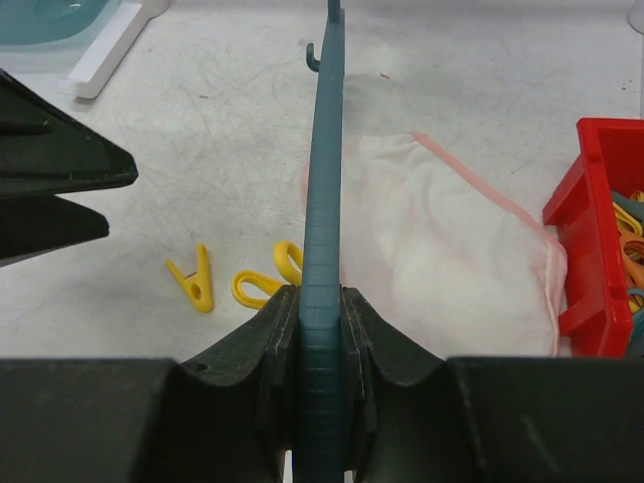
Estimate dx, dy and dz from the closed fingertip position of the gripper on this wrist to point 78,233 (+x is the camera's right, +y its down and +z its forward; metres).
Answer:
(-0.141, -0.023, 0.086)

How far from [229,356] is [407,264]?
246 millimetres

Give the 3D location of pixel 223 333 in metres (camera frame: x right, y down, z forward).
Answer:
(-0.074, 0.072, 0.304)

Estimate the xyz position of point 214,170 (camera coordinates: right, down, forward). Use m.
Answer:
(-0.101, -0.067, 0.380)

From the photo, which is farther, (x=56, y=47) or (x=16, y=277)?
(x=56, y=47)

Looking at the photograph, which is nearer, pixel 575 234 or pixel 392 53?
pixel 575 234

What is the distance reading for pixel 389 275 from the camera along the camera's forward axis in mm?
308

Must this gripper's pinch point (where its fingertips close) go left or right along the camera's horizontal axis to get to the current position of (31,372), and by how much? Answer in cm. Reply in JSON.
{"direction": "left", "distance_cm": 2.2}

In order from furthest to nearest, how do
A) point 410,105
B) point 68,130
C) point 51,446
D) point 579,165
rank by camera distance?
point 410,105 → point 579,165 → point 68,130 → point 51,446

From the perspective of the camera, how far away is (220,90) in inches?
17.01

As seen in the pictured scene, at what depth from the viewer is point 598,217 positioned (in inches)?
8.91

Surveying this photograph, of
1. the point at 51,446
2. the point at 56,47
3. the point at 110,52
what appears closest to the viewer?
the point at 51,446

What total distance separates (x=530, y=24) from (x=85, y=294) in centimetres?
51.2

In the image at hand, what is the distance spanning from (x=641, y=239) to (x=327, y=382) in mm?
267

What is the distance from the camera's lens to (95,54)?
1.496 ft

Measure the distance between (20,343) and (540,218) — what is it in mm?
435

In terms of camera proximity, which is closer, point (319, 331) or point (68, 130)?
point (319, 331)

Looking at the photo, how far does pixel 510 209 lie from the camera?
0.320 m

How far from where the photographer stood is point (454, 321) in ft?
0.936

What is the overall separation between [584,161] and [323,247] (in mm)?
216

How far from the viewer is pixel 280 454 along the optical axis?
79 millimetres

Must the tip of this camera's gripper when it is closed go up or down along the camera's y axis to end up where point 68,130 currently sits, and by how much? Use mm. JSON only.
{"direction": "up", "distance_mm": 65}

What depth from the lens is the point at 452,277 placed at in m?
0.301

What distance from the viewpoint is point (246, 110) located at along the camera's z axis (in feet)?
1.352

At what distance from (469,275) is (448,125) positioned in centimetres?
15.0

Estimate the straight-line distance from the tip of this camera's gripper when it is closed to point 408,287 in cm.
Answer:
16.8

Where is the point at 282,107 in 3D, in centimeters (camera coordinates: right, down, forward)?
(-3.9, -13.7, 40.7)
